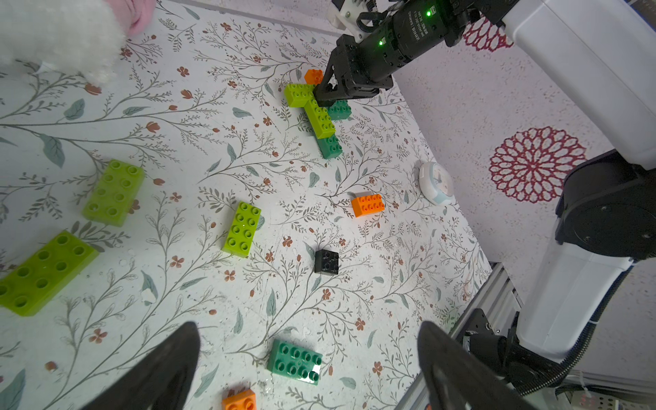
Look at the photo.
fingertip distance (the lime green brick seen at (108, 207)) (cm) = 26.4
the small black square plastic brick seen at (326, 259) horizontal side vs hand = right
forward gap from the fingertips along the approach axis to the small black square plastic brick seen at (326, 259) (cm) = 21.3
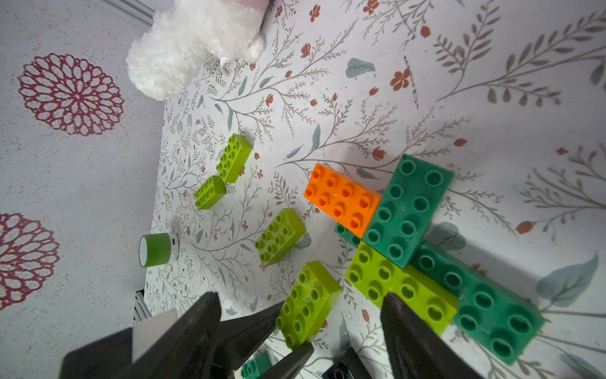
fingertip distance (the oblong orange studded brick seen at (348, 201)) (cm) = 8.8
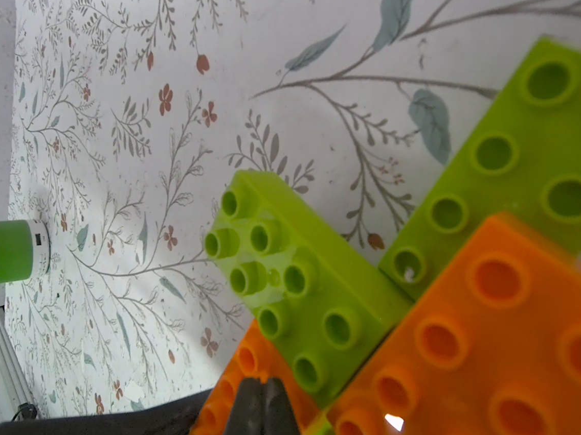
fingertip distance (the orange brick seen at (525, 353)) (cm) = 6.3
